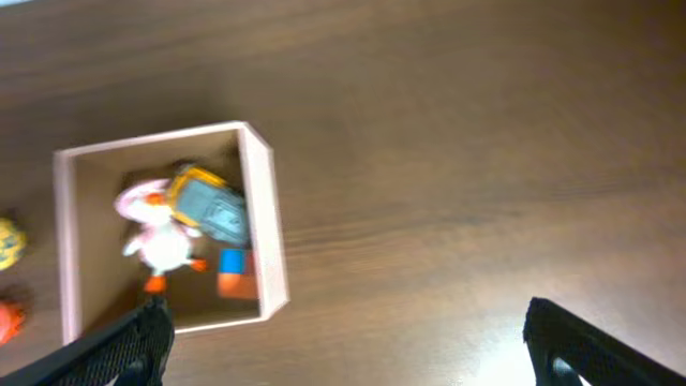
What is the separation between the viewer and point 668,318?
1.266 feet

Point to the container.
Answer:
[266,216]

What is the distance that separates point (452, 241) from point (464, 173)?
0.08 metres

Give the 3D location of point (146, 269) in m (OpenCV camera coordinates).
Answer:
(-0.234, 0.094, 0.418)

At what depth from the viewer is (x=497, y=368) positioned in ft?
1.27

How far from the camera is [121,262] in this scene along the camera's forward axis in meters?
0.41

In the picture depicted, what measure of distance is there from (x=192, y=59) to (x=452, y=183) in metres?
0.37

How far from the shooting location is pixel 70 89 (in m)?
0.46

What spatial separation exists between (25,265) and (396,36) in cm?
55.0

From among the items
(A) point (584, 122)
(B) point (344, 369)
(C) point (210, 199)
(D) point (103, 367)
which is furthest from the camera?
(A) point (584, 122)

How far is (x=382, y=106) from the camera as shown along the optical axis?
438 mm

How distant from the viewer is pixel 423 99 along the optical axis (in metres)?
0.44

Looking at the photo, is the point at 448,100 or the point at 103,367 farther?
the point at 448,100

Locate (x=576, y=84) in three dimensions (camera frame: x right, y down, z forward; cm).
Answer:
(29.6, -13.5, 43.2)

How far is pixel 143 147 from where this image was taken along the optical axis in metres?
0.35

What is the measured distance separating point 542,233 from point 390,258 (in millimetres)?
181

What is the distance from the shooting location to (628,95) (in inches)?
16.78

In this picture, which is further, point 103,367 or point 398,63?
point 398,63
